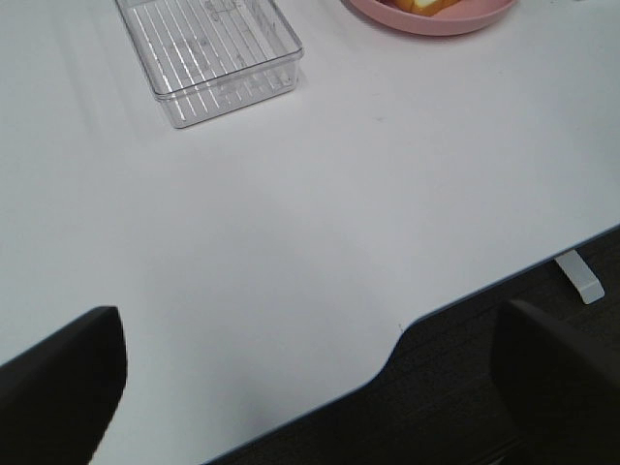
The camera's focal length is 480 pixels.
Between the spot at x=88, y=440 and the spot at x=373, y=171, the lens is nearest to the spot at x=88, y=440.
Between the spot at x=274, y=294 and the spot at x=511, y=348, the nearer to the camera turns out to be the spot at x=511, y=348.
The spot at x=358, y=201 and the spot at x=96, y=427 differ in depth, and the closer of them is the spot at x=96, y=427.
